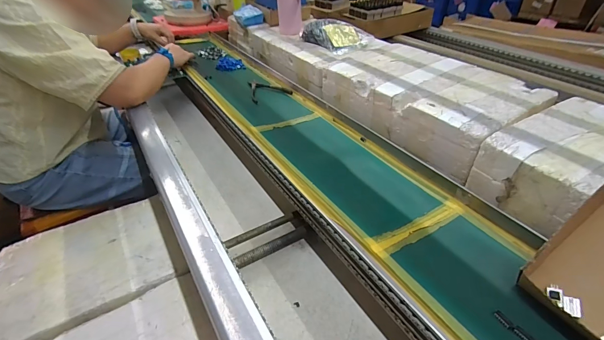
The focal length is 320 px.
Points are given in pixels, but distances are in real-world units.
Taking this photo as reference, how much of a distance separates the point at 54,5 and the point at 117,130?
15.56 inches

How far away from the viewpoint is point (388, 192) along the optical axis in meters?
0.535

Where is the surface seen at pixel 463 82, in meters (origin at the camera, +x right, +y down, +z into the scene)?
(0.369, -0.200, 0.734)

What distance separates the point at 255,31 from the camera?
3.984ft

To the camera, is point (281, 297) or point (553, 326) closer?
point (553, 326)

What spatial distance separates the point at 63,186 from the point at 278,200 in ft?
2.073

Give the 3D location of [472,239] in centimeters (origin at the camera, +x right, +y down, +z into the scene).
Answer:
(24.1, 9.7, 45.2)

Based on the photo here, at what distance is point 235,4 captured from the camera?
1350mm

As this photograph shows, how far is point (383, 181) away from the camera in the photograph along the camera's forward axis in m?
0.560

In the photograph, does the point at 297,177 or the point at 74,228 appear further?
the point at 74,228

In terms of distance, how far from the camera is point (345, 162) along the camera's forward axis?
597 mm

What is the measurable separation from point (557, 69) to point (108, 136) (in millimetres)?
1531

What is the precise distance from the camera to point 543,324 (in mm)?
353

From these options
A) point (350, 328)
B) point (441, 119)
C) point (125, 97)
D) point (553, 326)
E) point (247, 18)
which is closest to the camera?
point (553, 326)

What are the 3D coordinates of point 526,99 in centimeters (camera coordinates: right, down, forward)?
(45.8, -14.5, 65.6)

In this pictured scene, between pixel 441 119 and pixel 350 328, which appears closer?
pixel 350 328

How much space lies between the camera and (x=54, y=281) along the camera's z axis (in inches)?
26.56

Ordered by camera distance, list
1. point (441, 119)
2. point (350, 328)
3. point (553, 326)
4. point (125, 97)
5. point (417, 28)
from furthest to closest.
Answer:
point (417, 28) > point (125, 97) > point (441, 119) > point (350, 328) > point (553, 326)

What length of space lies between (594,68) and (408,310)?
3.641ft

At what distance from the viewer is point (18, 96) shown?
774 mm

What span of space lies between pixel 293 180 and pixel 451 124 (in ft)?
1.024

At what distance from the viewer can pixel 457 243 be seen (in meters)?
0.447

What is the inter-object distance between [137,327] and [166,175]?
0.289 meters
